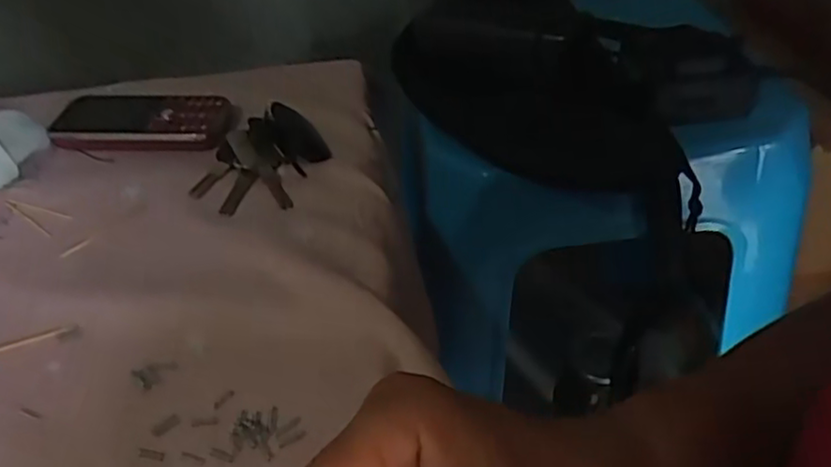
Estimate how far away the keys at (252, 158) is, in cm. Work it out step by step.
Edges: (300, 113), (220, 214)
Physical size parallel to the image plane ≈ 8.3 cm
Size in pixels = √((300 − 220)² + (214 − 113)²) = 129 px
Focal length ≈ 680 px
Depth = focal length × physical size / size in pixels = 680 × 8.3 / 129 = 43.8 cm
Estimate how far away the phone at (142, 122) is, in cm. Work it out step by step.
Edges: (52, 123), (233, 122)
Physical size parallel to the image plane ≈ 12.9 cm
Size in pixels = √((233 − 52)² + (123 − 122)²) = 181 px
Depth = focal length × physical size / size in pixels = 680 × 12.9 / 181 = 48.5 cm
